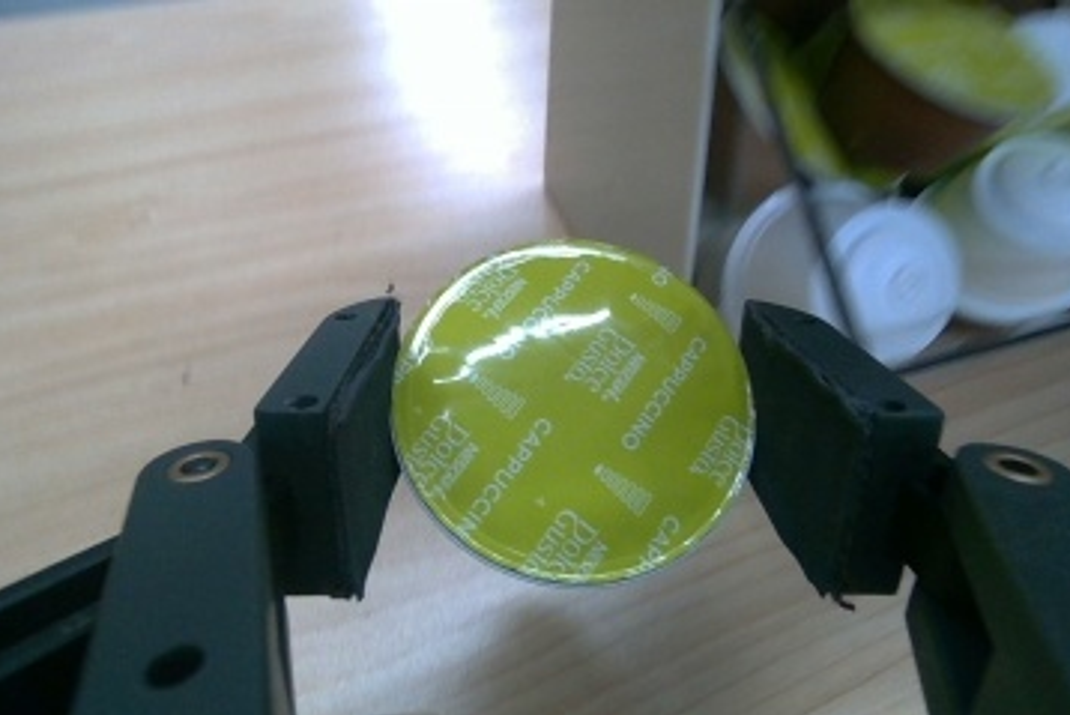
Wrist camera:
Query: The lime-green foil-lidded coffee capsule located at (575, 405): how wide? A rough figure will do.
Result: Roughly 2 inches.
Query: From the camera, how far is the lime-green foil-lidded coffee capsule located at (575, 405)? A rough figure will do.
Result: Roughly 3 inches.
